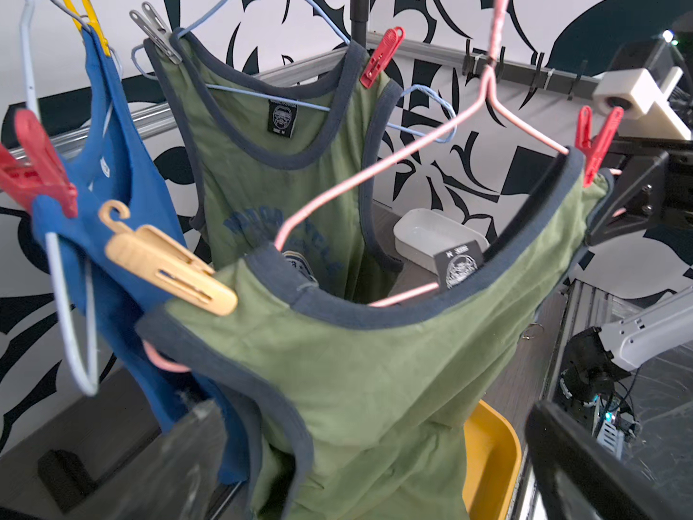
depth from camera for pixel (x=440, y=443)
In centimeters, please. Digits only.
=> 51.6
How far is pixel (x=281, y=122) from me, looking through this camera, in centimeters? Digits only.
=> 38.9
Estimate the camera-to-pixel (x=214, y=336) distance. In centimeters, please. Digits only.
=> 17.9
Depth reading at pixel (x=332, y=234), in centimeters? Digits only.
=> 42.6
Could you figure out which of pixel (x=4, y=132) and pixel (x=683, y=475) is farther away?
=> pixel (x=683, y=475)
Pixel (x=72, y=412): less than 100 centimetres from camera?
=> Yep.
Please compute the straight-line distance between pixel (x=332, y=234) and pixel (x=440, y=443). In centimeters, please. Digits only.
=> 35.8
